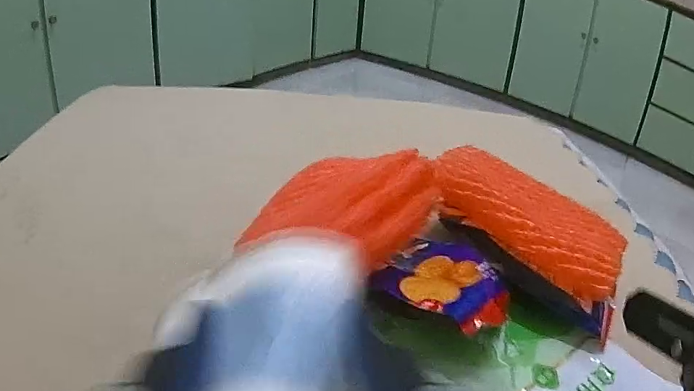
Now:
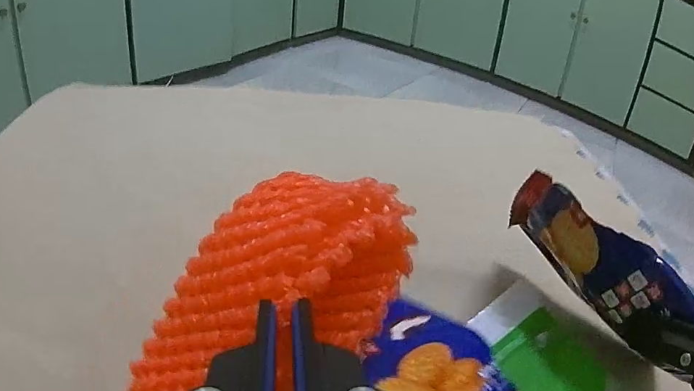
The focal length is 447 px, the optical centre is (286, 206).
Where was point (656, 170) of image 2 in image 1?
[666, 186]
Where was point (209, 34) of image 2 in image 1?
[232, 53]
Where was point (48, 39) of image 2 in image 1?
[77, 53]
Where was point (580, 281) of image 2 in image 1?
moved
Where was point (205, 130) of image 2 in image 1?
[235, 123]
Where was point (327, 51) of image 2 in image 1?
[345, 72]
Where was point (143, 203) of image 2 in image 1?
[183, 175]
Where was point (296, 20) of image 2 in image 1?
[316, 41]
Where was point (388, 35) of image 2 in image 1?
[405, 57]
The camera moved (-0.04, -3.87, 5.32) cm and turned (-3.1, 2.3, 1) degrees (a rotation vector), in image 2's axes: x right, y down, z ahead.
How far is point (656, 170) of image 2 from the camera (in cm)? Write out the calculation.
Match in image 1: (666, 186)
Lens distortion: too large to triangulate
Depth by eye ≈ 146.7 cm
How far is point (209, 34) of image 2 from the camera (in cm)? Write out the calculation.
Match in image 1: (232, 53)
Lens distortion: too large to triangulate
Depth by eye ≈ 177.7 cm
